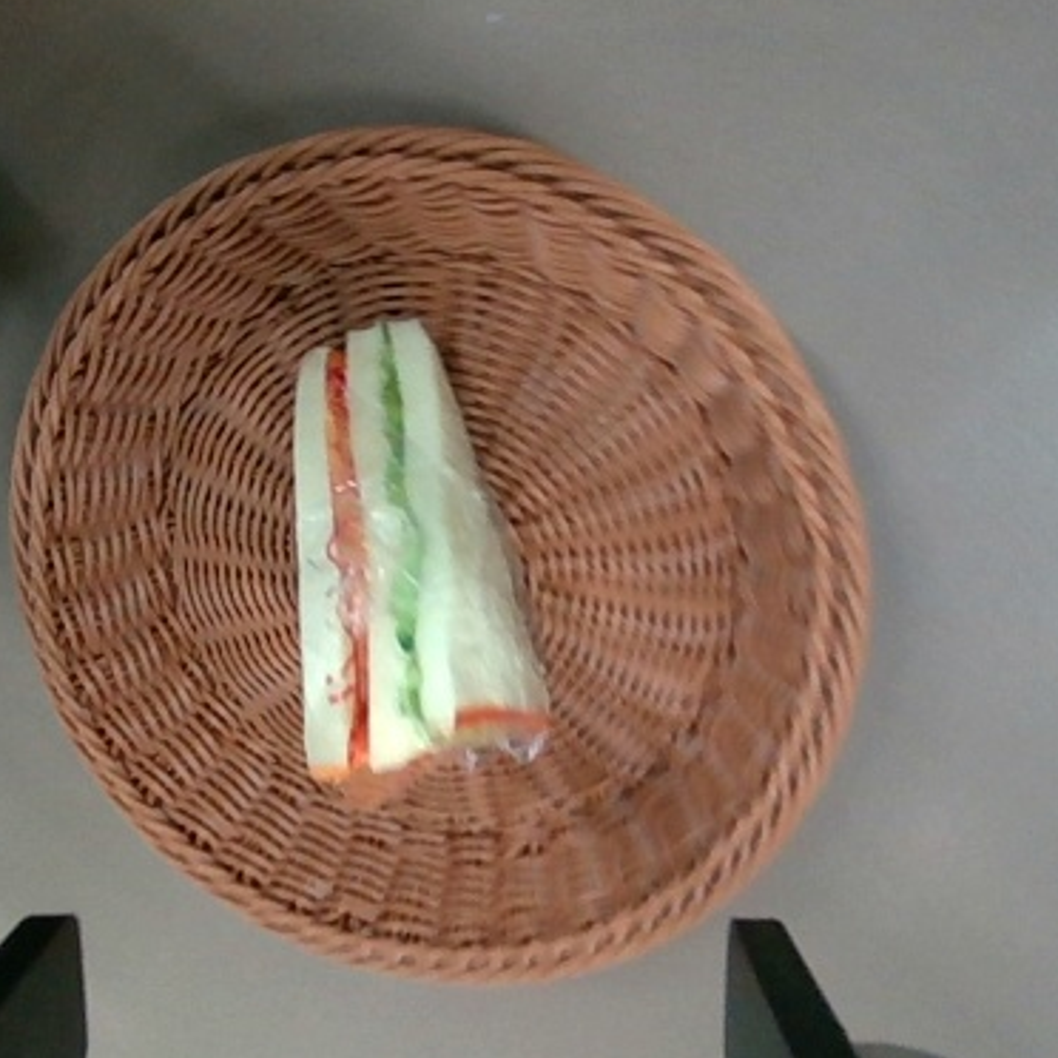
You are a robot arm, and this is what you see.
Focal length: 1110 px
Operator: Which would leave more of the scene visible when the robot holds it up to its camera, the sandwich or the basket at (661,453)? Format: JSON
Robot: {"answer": "the sandwich"}
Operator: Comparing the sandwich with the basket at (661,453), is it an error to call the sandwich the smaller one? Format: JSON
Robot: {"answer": "no"}
